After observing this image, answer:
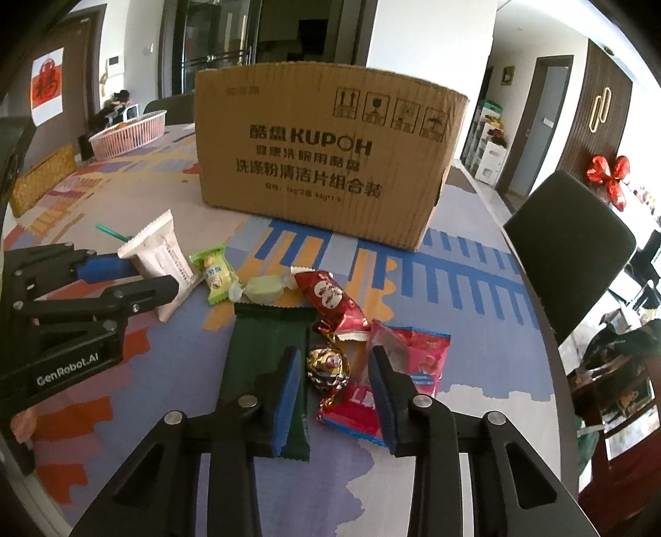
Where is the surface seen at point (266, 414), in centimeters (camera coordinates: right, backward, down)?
(-2.1, -6.9, 4.0)

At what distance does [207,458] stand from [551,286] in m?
0.695

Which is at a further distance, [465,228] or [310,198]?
[465,228]

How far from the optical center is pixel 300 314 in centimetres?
15.5

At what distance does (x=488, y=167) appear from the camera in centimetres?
270.2

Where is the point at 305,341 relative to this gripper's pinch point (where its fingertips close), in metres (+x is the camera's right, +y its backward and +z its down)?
(-0.018, -0.014, -0.004)

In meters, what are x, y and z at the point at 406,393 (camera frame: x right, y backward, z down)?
(0.024, -0.078, 0.037)

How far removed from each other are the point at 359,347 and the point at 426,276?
0.100 metres

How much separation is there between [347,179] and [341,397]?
16.0cm

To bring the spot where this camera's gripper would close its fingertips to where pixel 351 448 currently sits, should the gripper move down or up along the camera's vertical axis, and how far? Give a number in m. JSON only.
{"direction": "down", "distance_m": 0.050}

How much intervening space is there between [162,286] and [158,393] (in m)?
0.065

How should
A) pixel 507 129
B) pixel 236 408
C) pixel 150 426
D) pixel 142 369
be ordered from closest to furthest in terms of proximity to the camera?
pixel 236 408 → pixel 150 426 → pixel 142 369 → pixel 507 129

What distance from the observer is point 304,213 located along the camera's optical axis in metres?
0.228

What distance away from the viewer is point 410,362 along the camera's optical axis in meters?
0.138

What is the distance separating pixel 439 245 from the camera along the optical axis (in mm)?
251

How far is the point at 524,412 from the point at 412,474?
0.328 feet

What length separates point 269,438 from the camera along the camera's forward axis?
0.061m

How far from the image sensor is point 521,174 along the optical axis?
238.7 cm

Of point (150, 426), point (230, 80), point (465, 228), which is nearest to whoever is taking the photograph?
point (150, 426)

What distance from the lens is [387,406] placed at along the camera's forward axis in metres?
0.075

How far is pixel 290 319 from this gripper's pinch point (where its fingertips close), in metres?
0.039

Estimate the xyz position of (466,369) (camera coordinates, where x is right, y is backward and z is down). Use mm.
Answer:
(91, -153, 59)

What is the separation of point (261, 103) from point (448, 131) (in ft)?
0.470

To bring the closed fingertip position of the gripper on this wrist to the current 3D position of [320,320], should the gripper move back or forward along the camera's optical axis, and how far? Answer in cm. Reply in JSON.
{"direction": "forward", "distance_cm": 2.2}

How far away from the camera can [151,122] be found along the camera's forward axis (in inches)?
17.00

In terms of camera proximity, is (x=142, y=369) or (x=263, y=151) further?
(x=263, y=151)
